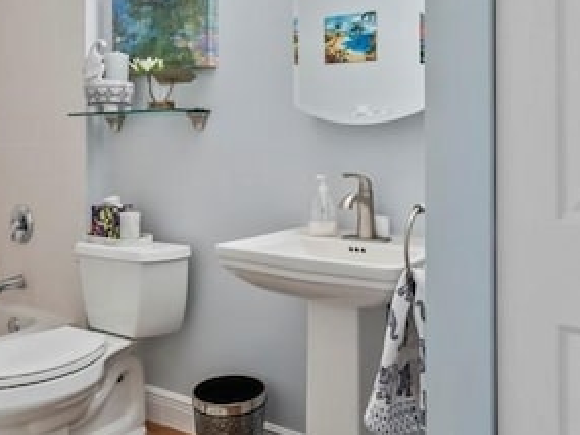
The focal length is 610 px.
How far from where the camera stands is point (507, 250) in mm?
975

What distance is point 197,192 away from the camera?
92.1 inches

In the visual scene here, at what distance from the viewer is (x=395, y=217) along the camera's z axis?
1.87 metres

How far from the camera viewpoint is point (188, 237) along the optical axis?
2385mm

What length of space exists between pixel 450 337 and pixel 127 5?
6.50ft

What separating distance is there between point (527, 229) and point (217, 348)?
1.60m

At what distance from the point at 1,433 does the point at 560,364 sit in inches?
66.0

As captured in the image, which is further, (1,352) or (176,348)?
(176,348)

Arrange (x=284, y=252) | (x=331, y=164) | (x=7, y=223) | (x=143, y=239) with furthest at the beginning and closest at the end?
(x=7, y=223)
(x=143, y=239)
(x=331, y=164)
(x=284, y=252)

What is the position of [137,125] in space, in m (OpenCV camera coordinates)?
(-0.62, -0.39, 2.49)

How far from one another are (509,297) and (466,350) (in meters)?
0.11

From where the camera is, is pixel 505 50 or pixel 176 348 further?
pixel 176 348

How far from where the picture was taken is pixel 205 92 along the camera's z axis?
2.28 m

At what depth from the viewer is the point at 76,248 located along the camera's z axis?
2375mm

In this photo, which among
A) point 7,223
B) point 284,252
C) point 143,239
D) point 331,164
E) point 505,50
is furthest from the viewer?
point 7,223

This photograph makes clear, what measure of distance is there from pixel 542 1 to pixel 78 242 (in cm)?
214

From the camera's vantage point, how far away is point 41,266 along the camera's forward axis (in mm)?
2797

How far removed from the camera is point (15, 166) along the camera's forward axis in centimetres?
286

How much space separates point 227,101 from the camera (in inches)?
87.5

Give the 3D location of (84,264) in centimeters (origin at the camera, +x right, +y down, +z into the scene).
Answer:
(-77, 17, 236)

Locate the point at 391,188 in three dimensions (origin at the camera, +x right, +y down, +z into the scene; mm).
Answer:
(313, -94, 1877)

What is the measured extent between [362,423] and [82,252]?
1230mm

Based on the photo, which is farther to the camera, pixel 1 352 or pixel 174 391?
pixel 174 391
